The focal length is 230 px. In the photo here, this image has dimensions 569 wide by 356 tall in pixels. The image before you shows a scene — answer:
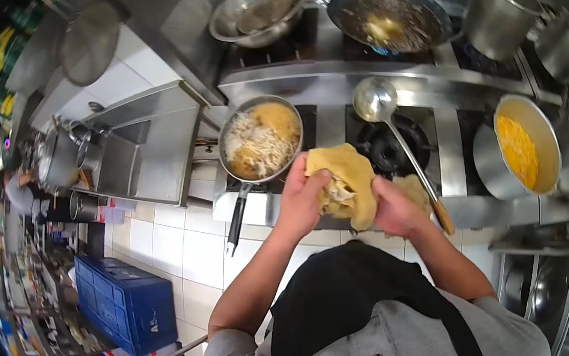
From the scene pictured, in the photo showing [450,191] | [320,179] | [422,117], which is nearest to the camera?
[320,179]

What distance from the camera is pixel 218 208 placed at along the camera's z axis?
0.796 metres

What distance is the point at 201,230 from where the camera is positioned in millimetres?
1663

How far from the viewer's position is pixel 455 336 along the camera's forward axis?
14.0 centimetres

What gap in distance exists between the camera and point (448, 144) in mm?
593

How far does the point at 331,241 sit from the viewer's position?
4.496 ft

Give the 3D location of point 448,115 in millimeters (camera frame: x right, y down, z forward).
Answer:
(537, -210, 605)

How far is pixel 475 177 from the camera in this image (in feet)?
1.743

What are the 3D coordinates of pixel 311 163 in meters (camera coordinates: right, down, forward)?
(0.040, -0.021, 0.339)

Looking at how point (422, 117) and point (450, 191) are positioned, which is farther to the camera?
point (422, 117)

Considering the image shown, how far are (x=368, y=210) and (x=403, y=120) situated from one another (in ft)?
1.703

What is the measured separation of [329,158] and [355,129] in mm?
426

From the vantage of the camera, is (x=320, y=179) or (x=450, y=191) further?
(x=450, y=191)

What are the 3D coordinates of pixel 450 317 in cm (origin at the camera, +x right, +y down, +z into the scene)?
(17.2, 15.4, 16.6)

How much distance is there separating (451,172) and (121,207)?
2.705 m

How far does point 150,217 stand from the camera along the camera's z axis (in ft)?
6.219

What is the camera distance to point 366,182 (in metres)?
0.335

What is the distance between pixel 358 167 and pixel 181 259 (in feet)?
5.978

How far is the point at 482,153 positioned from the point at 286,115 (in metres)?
0.623

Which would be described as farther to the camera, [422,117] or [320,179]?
[422,117]

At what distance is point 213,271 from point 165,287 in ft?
1.561

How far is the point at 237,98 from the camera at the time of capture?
85.8 centimetres

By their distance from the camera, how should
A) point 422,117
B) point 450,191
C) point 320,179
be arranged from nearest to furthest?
point 320,179 < point 450,191 < point 422,117
